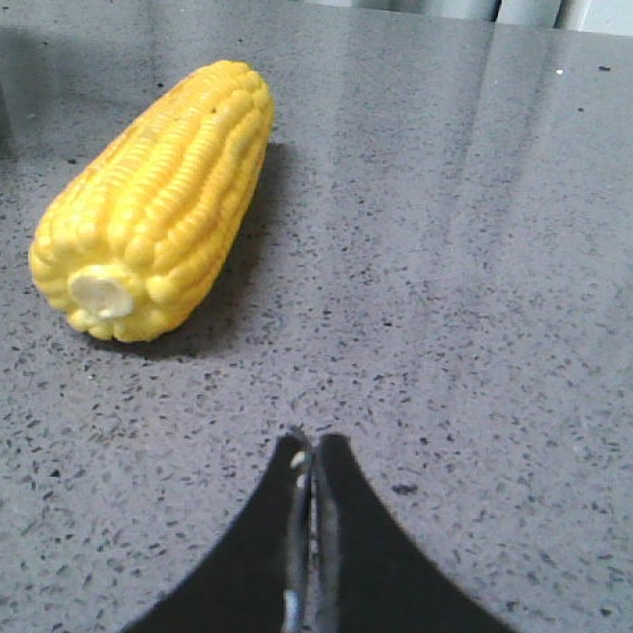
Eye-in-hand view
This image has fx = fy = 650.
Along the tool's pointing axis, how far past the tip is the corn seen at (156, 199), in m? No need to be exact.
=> 0.08 m.
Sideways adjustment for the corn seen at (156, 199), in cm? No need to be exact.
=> Left by 4 cm.
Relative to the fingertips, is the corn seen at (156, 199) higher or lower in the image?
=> Higher.
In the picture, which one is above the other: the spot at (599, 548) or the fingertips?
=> The fingertips.
